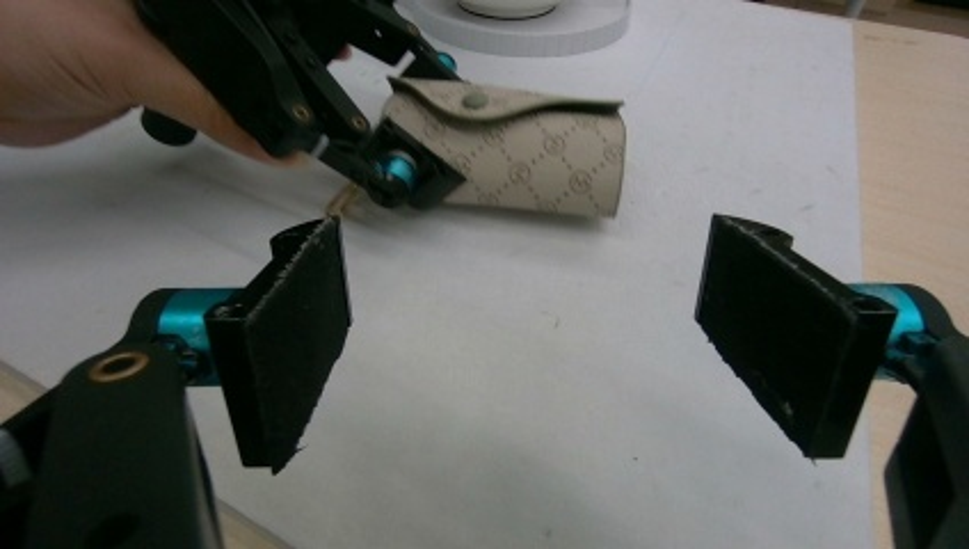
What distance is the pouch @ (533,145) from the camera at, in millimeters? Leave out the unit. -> 207
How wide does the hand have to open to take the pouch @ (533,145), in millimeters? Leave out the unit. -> 50
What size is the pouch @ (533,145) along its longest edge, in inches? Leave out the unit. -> 3.4
